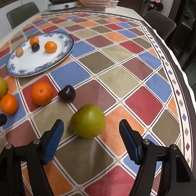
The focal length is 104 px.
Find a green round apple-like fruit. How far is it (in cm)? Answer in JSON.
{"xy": [88, 121], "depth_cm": 12.3}
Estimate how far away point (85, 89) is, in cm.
20.0
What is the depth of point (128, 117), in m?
0.17
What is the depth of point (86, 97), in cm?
19.2
